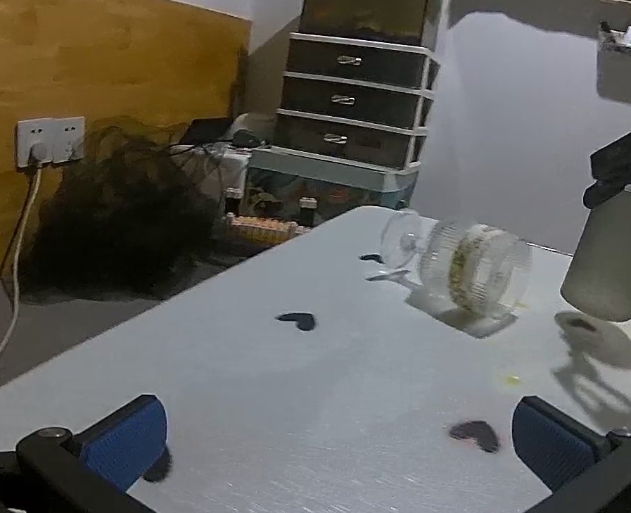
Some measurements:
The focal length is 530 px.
Q1. From the camera, how far is the spot at pixel (500,185)?
(a) 2533 mm
(b) 632 mm
(c) 316 mm
(d) 1266 mm
A1. d

Q2. whats closer to the camera the spot at pixel (62,365) or the spot at pixel (236,508)
(a) the spot at pixel (236,508)
(b) the spot at pixel (62,365)
A2. a

Q3. What is the depth value of the spot at pixel (477,454)?
(a) 498 mm
(b) 256 mm
(c) 971 mm
A3. b

Q4. What's the depth of the spot at pixel (272,222) in this frame?
(a) 1102 mm
(b) 713 mm
A4. a

